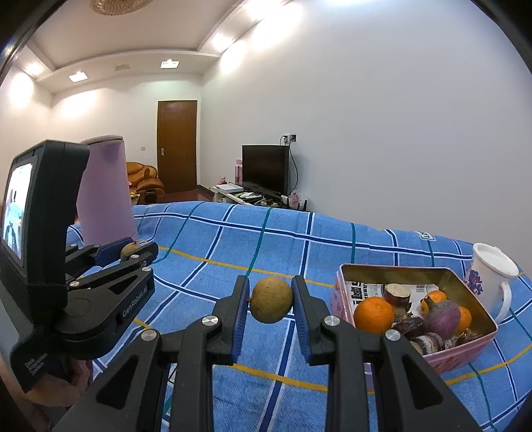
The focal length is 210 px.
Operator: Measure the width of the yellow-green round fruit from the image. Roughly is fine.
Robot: 3 centimeters
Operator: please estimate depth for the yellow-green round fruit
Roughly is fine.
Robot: 10 centimeters
